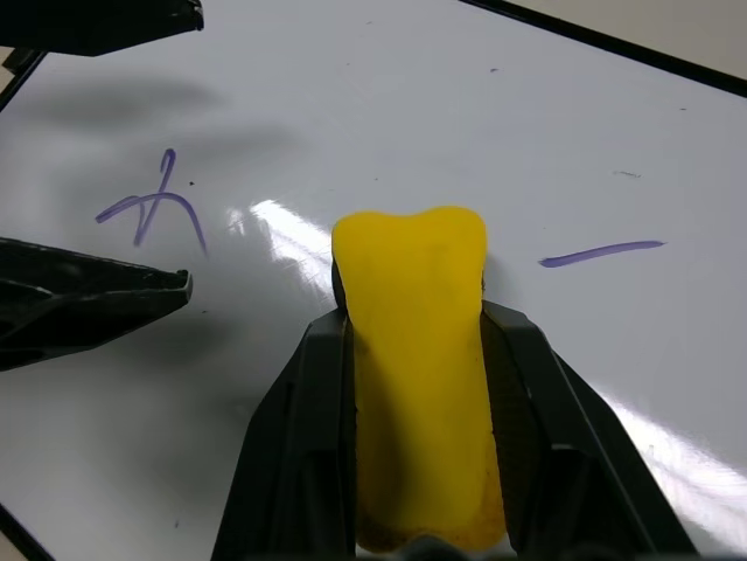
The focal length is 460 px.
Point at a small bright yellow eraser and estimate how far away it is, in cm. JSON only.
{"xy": [418, 351], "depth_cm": 9.0}
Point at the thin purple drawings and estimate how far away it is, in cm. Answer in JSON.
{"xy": [152, 210], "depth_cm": 14.6}
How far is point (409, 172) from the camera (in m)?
0.136
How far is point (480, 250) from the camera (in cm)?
9.9
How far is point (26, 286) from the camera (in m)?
0.071
